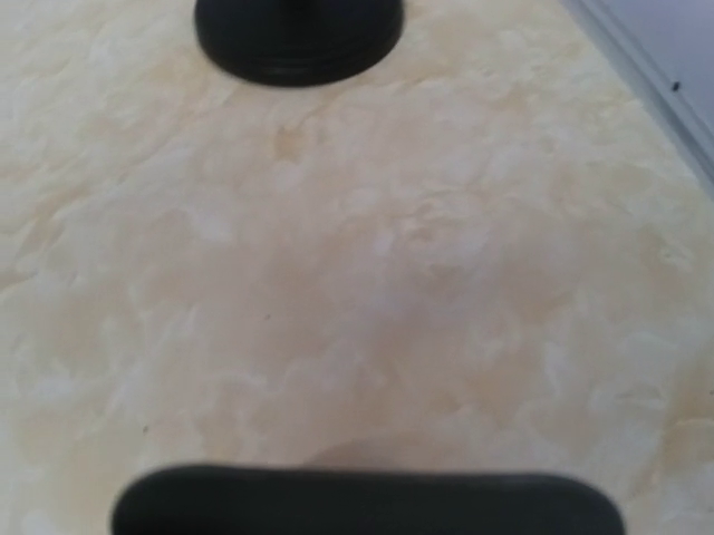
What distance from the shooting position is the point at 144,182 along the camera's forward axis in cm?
24.5

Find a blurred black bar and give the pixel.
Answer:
[368,504]

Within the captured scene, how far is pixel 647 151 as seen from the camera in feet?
0.834

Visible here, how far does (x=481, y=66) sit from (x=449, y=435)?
184mm

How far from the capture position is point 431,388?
0.668 feet

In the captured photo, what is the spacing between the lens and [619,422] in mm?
197

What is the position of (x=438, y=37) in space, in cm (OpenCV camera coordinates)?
(4.6, -12.2, 28.7)

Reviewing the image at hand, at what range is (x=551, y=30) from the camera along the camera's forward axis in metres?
0.291

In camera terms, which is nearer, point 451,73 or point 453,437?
point 453,437

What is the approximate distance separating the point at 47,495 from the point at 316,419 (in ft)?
0.339

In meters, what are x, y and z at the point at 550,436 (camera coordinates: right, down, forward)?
(0.072, 0.061, 0.195)

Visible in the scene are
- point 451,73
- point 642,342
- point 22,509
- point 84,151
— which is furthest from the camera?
point 451,73

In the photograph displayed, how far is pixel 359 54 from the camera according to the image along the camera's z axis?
0.270 metres

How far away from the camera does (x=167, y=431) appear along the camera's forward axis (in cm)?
19.6

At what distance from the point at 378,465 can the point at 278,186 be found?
0.404ft

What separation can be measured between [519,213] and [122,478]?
0.189m

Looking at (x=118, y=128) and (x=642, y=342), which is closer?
(x=642, y=342)

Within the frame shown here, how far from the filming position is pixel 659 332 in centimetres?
21.3
